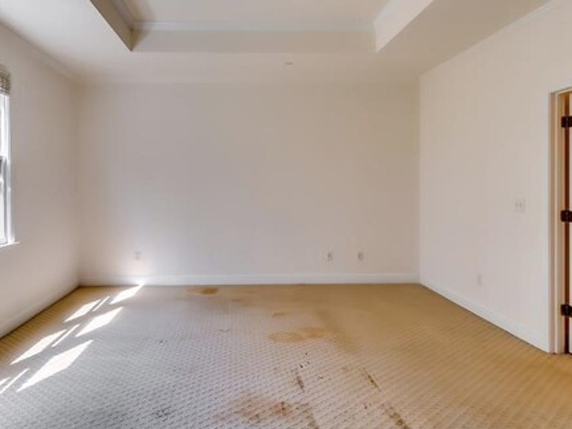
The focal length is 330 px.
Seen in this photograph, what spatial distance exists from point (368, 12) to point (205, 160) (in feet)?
7.85

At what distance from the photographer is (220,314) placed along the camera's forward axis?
3.34 metres

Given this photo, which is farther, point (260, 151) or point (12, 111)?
point (260, 151)

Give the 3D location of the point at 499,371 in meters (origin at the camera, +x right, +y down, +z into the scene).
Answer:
(1.43, 1.06, 2.63)

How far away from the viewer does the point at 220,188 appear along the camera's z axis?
4.19m

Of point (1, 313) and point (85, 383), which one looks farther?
point (1, 313)

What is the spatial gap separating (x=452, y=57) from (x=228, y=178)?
2813mm

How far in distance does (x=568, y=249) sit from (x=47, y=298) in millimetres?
4693

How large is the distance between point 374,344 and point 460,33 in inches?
109

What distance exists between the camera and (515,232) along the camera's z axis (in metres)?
3.17

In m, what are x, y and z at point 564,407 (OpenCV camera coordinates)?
(1.56, 1.09, 2.27)

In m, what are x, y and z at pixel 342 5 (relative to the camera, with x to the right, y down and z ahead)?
(0.47, -1.86, 2.91)

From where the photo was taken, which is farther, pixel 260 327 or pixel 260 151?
pixel 260 151

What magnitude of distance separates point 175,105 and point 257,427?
3.54 metres

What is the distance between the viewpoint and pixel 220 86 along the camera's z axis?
13.3 feet

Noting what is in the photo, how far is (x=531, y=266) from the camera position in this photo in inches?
120

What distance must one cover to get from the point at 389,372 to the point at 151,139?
349 cm

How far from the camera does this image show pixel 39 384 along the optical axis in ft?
6.71

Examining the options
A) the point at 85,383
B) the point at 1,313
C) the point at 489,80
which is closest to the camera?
the point at 85,383

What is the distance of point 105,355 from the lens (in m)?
2.45

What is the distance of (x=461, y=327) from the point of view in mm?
3338

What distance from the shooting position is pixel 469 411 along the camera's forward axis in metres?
2.16

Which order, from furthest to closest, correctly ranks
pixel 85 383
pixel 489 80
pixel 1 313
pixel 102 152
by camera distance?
pixel 102 152 → pixel 489 80 → pixel 1 313 → pixel 85 383
